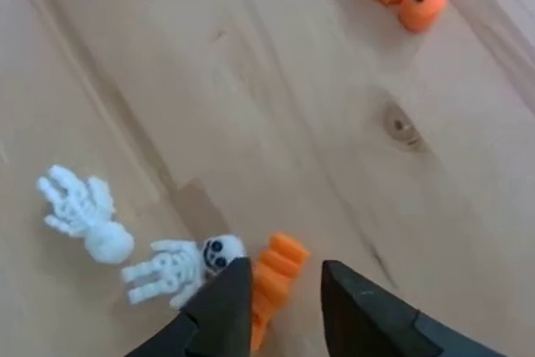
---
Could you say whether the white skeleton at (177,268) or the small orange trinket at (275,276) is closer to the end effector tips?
the small orange trinket
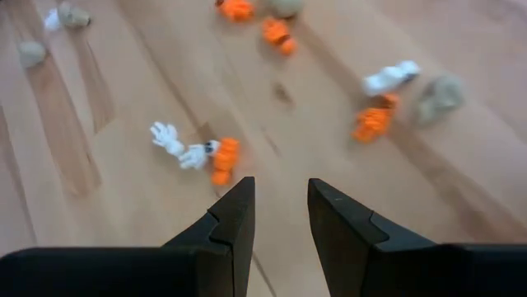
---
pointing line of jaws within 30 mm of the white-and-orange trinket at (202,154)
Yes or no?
no
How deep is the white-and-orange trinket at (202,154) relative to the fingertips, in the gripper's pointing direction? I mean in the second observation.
89 mm
